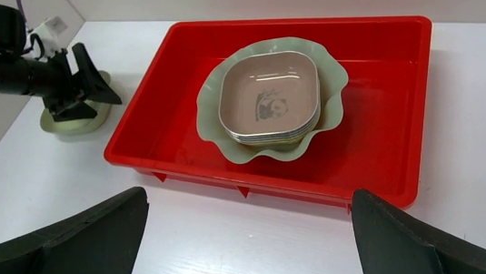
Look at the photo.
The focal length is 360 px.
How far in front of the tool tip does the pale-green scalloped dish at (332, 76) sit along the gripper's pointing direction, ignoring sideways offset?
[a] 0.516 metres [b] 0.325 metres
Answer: b
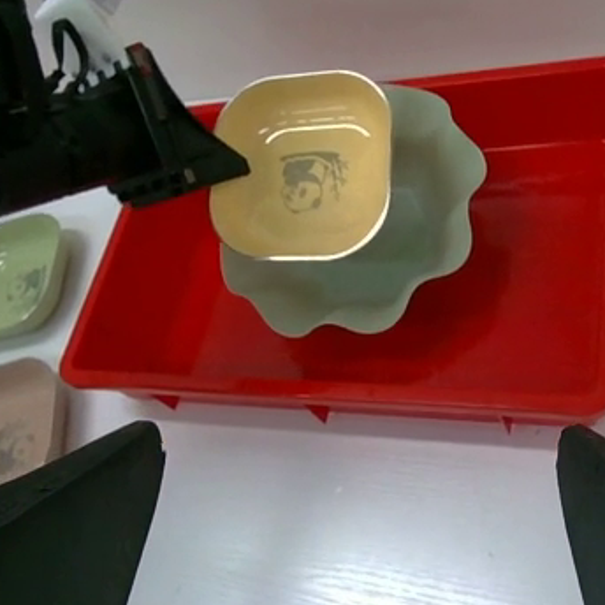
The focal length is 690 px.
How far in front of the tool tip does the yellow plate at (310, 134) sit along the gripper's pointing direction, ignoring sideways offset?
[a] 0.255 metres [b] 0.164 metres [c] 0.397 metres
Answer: c
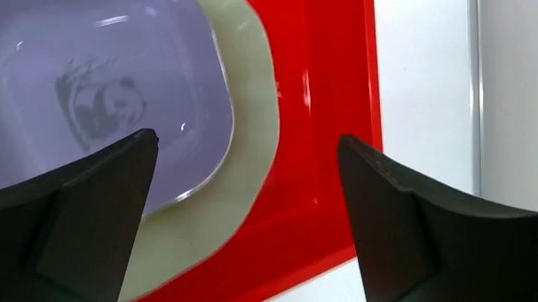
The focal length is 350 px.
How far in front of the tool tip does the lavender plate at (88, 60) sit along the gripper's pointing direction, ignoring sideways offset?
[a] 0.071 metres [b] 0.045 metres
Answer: a
